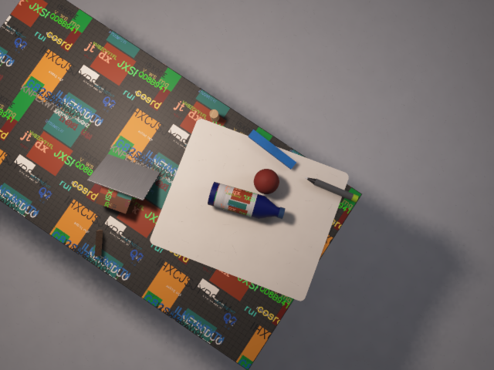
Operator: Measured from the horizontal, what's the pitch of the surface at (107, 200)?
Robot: ~0°
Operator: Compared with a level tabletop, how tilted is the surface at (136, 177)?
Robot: ~40°
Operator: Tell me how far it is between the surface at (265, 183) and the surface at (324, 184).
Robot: ~16.5 cm
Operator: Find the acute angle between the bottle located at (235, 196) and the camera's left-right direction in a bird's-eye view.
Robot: ~16°
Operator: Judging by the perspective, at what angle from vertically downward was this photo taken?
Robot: ~4°
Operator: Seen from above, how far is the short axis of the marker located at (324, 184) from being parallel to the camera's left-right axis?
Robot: ~67°
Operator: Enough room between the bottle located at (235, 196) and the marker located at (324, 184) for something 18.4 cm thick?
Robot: no
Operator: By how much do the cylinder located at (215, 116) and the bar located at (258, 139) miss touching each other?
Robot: ~9.3 cm
